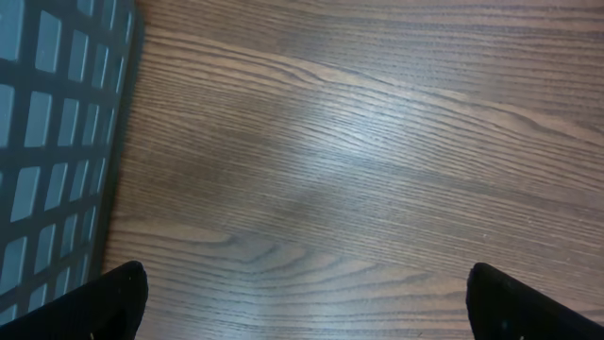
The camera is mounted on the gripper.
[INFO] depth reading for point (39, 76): 0.142 metres
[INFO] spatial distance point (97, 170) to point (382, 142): 0.229 metres
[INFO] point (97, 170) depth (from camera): 0.225 metres
